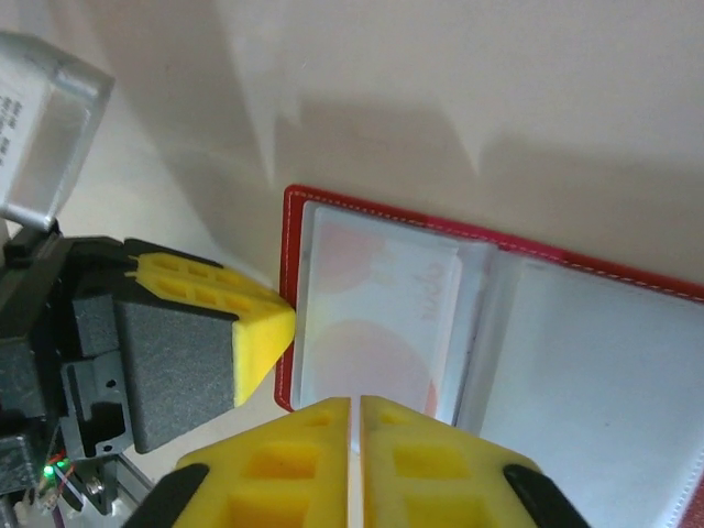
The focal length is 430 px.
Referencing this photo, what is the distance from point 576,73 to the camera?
109mm

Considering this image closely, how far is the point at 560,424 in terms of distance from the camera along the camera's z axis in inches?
4.84

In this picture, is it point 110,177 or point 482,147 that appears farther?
point 110,177

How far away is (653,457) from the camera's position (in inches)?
4.36

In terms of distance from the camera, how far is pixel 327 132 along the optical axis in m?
0.16

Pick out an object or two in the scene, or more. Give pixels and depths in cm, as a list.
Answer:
- pale card (370,318): 15.0 cm

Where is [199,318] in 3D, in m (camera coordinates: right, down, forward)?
(-0.048, 0.017, 0.137)

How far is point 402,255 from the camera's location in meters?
0.14

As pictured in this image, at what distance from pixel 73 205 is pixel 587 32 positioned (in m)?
0.30

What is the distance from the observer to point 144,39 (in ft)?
0.67

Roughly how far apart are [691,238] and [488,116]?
60mm

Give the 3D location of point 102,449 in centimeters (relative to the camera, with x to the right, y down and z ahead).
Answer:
(-8.4, 6.3, 14.6)

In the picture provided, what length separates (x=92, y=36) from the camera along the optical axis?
0.23 meters

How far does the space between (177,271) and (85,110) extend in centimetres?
6.5

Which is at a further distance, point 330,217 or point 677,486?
point 330,217

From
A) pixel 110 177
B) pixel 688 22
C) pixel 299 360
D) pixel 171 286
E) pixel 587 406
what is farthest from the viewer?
pixel 110 177

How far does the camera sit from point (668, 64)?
99mm

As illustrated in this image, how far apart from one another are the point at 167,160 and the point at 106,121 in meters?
0.06
